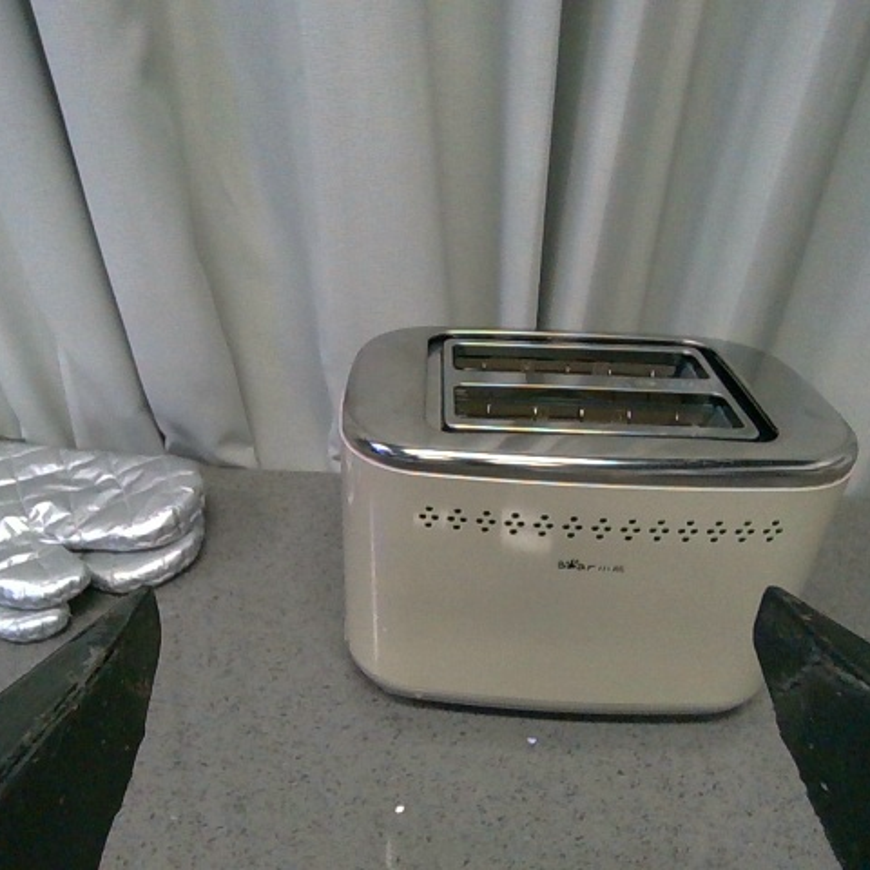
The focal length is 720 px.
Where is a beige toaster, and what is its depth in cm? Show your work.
Pixel: (575, 508)
Edge pixels: (343, 514), (823, 531)
Size in the image = √((823 − 343)² + (531 − 514)²) = 480 px
Actual size ≈ 23.2 cm
Depth = focal length × actual size ÷ size in the image = 720 × 23.2 ÷ 480 = 34.8 cm
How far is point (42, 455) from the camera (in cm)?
58.1
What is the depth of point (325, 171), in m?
0.49
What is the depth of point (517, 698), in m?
0.41
